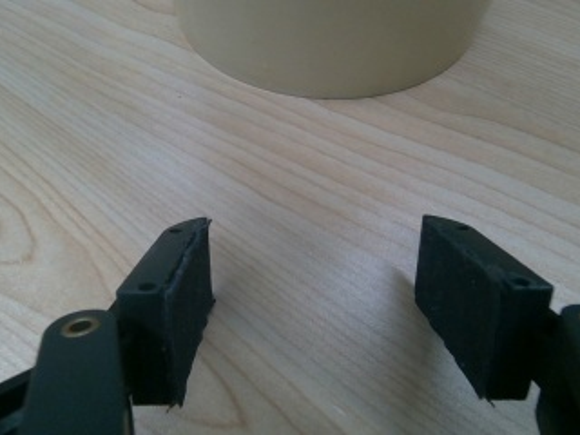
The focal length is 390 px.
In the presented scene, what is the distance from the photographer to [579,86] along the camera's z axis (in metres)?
0.151

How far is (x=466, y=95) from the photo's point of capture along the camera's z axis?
14.8 centimetres

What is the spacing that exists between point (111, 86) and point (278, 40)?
67mm

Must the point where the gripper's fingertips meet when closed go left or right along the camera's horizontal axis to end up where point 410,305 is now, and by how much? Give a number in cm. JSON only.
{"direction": "right", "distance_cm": 2.6}

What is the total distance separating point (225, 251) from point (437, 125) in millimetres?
86

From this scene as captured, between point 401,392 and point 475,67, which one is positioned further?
point 475,67

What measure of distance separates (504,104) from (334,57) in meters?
0.067

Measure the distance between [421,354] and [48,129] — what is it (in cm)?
14.0

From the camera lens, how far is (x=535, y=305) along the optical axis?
64 mm

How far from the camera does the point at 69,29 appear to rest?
165 millimetres

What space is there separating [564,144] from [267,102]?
0.104 meters

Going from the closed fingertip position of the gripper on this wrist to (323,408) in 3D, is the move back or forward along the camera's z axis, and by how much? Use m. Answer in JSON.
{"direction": "back", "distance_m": 0.020}

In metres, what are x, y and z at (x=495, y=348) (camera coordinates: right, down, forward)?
(0.034, 0.022, 0.066)

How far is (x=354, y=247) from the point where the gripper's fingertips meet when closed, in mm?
12

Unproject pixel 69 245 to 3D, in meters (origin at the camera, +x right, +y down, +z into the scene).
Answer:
(-0.064, 0.008, 0.113)

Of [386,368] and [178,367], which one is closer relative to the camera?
[178,367]

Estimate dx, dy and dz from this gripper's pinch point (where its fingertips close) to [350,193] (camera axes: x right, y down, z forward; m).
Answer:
(0.013, -0.016, 0.012)

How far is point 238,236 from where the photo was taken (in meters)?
0.115

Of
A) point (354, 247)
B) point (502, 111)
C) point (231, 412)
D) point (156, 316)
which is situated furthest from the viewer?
point (502, 111)

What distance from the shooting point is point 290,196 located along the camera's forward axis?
12.3 cm

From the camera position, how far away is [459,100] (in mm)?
146

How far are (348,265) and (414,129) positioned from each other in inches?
2.30

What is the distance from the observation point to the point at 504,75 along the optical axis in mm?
154

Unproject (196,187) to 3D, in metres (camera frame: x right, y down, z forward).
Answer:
(-0.030, -0.009, 0.124)

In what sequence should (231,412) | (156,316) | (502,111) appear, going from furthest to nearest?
(502,111) → (231,412) → (156,316)

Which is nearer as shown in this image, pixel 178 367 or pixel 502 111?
pixel 178 367

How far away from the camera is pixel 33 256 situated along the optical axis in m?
0.111
